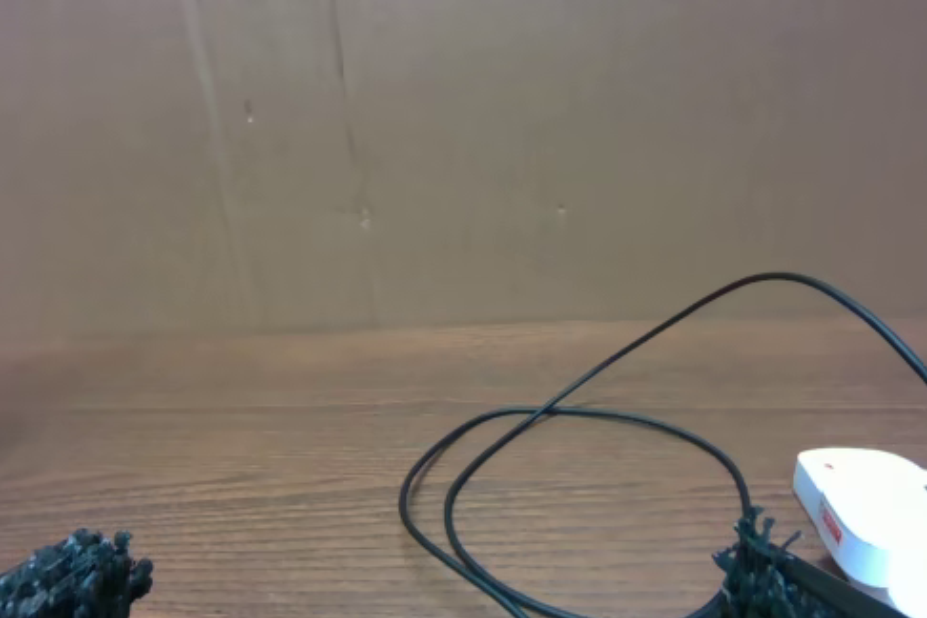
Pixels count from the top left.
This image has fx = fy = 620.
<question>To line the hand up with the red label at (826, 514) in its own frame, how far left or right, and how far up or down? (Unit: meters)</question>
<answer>0.191 to the right, 0.129 down</answer>
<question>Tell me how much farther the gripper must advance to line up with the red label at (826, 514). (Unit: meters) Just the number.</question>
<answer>0.165</answer>
